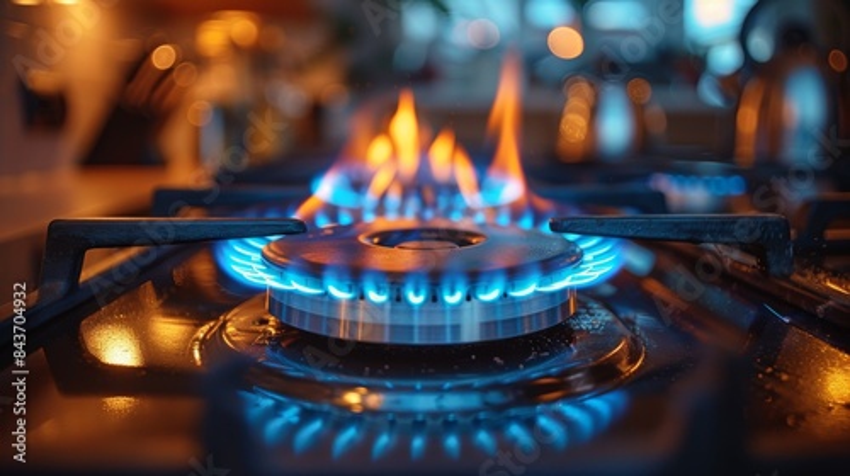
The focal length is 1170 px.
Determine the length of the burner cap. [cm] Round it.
9 cm.

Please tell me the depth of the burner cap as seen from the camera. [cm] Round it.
32 cm.

